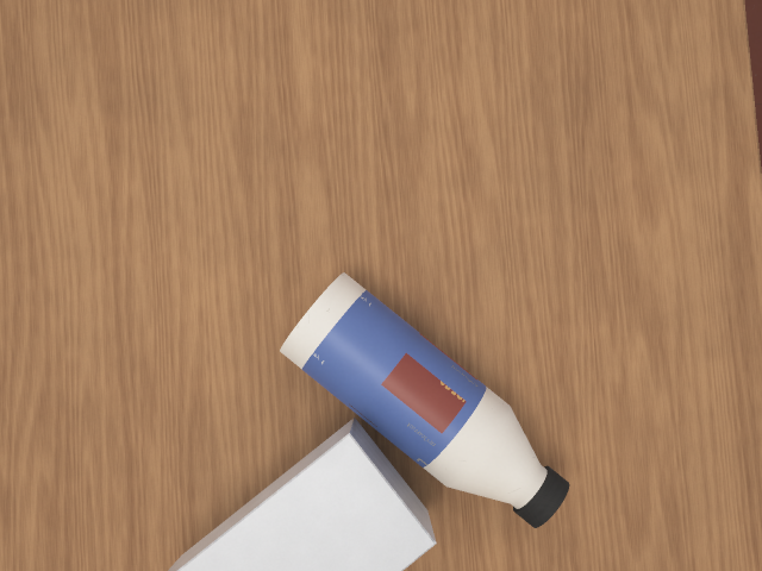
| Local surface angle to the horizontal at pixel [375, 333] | 27 degrees |
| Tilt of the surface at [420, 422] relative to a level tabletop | 18 degrees |
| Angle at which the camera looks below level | 87 degrees |
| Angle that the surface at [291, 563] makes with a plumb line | 90 degrees |
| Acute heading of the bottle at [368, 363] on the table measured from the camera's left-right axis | 39 degrees |
